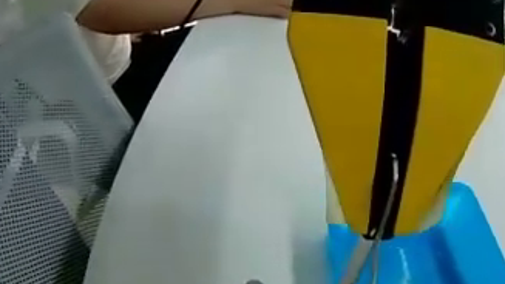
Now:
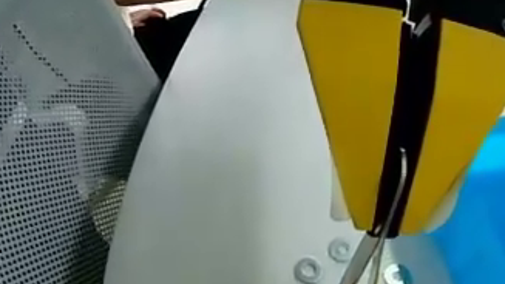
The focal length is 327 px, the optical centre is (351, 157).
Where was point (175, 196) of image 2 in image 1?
[136, 228]
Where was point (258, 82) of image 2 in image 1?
[215, 126]
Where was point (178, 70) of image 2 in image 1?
[151, 109]
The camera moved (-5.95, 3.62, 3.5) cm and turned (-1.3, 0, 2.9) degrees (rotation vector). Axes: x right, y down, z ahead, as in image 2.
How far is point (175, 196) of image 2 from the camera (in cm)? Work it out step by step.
Match in image 1: (136, 228)
Lens distortion: too large to triangulate
Depth ≈ 18.5 cm
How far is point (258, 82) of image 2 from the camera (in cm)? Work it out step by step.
Match in image 1: (215, 126)
Lens distortion: too large to triangulate
Depth ≈ 28.8 cm
